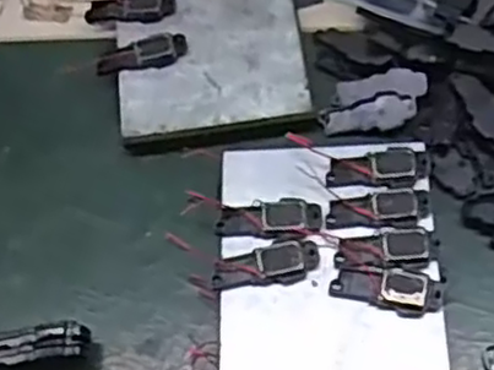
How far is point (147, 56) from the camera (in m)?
0.350
